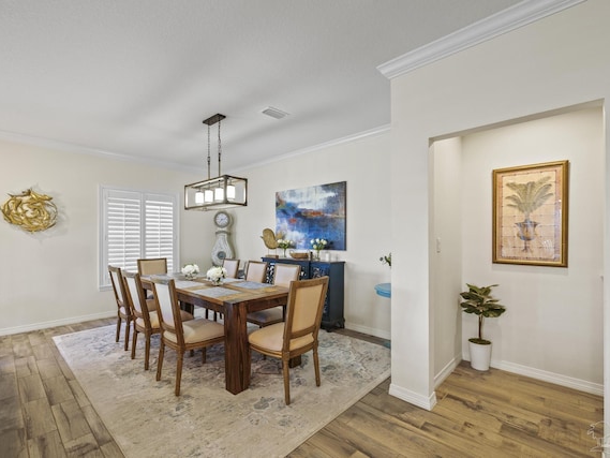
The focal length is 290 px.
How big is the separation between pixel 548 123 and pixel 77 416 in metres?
4.52

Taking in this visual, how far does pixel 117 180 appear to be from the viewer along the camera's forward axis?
195 inches

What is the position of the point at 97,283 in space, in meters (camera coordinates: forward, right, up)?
(4.73, -3.35, -0.88)

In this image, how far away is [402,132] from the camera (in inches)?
93.2

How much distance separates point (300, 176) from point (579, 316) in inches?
146

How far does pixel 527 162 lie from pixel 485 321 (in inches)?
62.7

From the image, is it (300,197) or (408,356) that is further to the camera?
(300,197)

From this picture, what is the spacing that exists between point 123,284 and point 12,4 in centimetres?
242

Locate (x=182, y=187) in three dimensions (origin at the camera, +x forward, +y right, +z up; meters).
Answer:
(5.82, -2.42, 0.83)

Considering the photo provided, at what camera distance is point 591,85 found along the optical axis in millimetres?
1636

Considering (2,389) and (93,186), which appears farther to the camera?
(93,186)

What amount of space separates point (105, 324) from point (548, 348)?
548cm

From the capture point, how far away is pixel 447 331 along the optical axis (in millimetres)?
2799

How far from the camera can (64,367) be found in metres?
2.96

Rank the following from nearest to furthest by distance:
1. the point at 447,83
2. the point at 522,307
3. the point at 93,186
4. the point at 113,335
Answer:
the point at 447,83
the point at 522,307
the point at 113,335
the point at 93,186

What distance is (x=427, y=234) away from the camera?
2.22 meters

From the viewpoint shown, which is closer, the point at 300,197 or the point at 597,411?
the point at 597,411

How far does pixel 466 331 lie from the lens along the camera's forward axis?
307 cm

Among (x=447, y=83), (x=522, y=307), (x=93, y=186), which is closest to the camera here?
(x=447, y=83)

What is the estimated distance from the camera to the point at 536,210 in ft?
8.96

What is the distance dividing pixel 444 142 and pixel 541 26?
101 cm

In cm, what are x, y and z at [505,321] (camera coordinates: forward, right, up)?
(286, 195, -89)

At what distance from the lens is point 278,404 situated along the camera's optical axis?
7.51 ft
